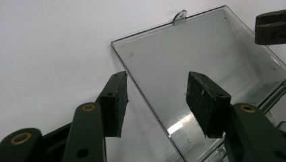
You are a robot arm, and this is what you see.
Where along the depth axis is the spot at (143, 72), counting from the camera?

The estimated depth of the spot at (143, 72) from the camera is 148 millimetres.

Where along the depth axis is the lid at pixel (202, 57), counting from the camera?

The estimated depth of the lid at pixel (202, 57) from the camera is 182 millimetres.

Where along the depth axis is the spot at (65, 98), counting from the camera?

The estimated depth of the spot at (65, 98) from the camera is 117 millimetres.

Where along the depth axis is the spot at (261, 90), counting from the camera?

The estimated depth of the spot at (261, 90) from the camera is 212 millimetres.

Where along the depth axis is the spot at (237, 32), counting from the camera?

The estimated depth of the spot at (237, 32) from the camera is 217 millimetres.

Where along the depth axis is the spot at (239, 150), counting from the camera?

The estimated depth of the spot at (239, 150) from the camera is 59 millimetres.

